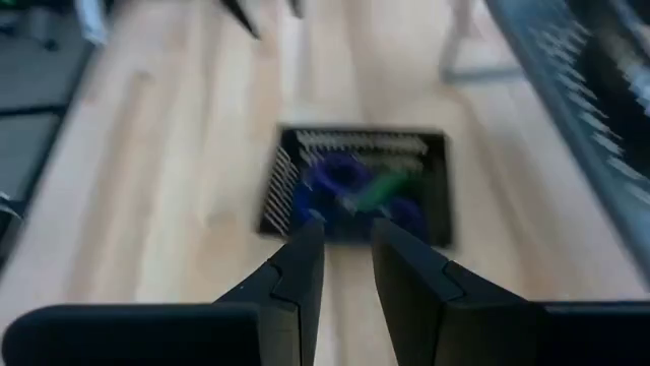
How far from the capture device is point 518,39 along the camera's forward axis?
0.738ft

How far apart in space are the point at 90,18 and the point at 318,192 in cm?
45.8

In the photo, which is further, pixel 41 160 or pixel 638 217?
pixel 41 160

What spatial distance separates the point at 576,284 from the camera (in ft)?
0.880

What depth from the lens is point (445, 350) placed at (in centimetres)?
6.0

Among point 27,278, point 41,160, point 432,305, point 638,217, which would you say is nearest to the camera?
point 432,305

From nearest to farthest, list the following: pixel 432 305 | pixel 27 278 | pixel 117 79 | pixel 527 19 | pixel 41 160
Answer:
pixel 432 305
pixel 527 19
pixel 27 278
pixel 41 160
pixel 117 79

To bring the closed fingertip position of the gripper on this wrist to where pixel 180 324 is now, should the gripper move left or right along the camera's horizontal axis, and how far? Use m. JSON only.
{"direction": "left", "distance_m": 0.025}

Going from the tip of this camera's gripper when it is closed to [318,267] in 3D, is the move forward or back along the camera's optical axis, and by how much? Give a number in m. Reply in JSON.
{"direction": "back", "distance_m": 0.031}

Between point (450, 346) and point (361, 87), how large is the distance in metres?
0.369

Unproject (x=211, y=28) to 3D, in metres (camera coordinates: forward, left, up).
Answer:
(0.484, 0.164, 0.225)

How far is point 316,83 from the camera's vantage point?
408mm

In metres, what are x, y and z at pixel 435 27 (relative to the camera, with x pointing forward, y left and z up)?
(0.440, -0.150, 0.206)

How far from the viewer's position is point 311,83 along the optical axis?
40.9cm

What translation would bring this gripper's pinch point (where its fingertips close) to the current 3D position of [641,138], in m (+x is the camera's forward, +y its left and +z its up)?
(0.059, -0.153, 0.041)

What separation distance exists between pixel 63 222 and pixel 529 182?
1.550 ft

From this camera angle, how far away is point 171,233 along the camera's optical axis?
32.5cm

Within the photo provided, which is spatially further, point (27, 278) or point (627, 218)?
point (27, 278)

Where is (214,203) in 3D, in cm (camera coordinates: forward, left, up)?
(33.7, 11.0, -2.2)

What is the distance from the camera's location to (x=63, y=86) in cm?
44.7

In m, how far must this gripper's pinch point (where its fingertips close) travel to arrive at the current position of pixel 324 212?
0.196

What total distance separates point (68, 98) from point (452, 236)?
503mm

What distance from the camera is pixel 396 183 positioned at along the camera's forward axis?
309 mm

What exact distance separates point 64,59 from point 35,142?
153mm

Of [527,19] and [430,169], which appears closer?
[527,19]

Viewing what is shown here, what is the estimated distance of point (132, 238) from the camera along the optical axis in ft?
1.070

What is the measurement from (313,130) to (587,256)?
0.264 m
